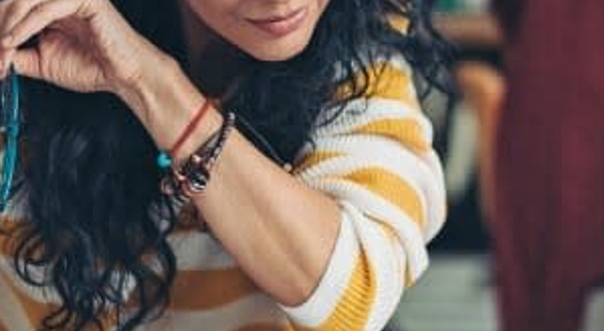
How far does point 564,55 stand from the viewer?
2316mm

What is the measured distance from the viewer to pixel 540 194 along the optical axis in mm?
2336

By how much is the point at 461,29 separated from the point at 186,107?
2671 mm

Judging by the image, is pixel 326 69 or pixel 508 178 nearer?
pixel 326 69

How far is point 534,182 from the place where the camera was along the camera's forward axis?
2338 millimetres

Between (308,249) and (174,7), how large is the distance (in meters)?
0.35

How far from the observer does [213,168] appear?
1091mm

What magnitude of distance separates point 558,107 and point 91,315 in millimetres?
1224

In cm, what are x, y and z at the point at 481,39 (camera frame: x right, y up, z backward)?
(43, 30, -373)

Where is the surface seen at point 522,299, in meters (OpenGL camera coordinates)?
(0.33, -0.20, -2.37)

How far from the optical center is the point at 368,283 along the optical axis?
111 cm

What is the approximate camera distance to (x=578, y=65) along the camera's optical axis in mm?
2313

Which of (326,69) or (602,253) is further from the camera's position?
(602,253)

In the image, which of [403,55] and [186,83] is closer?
[186,83]

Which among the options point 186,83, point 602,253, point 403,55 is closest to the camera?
point 186,83

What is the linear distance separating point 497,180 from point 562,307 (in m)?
0.21

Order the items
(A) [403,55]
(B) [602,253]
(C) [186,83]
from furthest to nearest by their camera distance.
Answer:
(B) [602,253], (A) [403,55], (C) [186,83]

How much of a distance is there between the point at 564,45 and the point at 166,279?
1.20m

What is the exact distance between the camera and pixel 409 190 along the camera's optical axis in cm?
118

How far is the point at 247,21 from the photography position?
1186mm

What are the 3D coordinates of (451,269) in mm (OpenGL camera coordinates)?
(366, -254, -3858)

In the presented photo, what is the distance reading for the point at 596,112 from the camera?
2303 millimetres

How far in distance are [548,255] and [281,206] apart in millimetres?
1323
